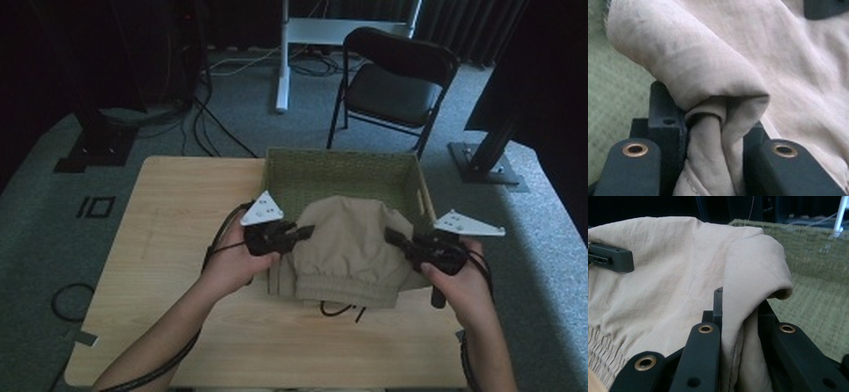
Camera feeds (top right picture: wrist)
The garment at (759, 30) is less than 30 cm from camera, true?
Yes.

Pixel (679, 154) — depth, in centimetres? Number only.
8.3

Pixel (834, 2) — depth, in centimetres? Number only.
19.9

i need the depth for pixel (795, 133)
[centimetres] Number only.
16.9

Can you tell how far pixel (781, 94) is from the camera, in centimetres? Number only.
17.4

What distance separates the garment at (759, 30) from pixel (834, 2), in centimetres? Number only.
6.1

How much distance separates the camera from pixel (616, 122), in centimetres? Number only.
36.1

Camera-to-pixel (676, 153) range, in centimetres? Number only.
8.2

